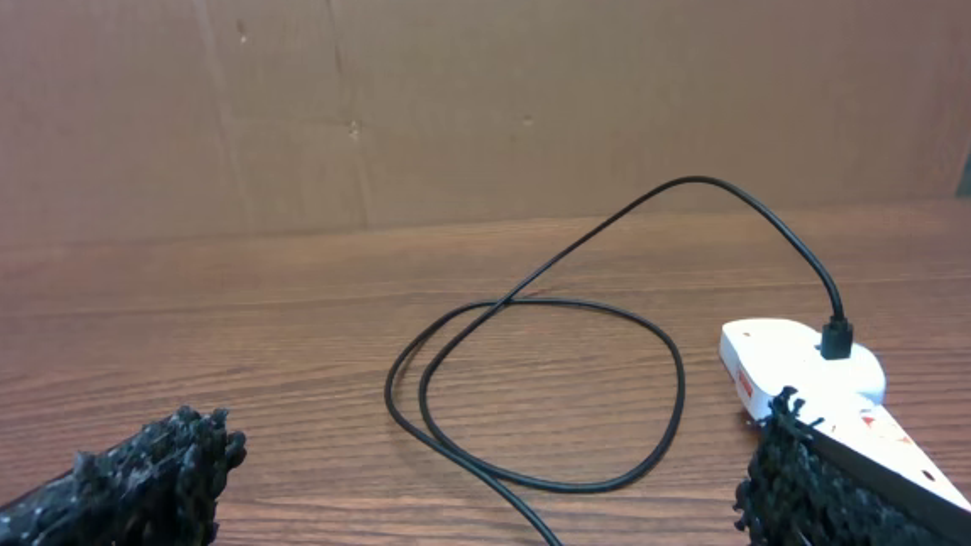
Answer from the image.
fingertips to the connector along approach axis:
173 millimetres
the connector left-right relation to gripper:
right
